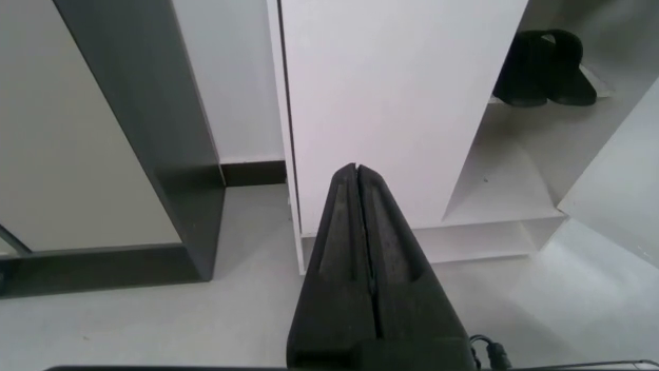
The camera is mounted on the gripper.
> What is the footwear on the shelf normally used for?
Wearing on the feet
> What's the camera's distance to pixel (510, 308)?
approximately 24.4 inches
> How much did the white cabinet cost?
I can't tell what the cabinet cost from the image.
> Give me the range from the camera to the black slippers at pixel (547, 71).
approximately 19.3 inches
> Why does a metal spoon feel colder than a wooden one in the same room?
Metal conducts heat away from your hand faster than wood does.
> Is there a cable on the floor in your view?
Yes, there is a cable on the floor.
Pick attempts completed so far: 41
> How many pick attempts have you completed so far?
41 pick attempts
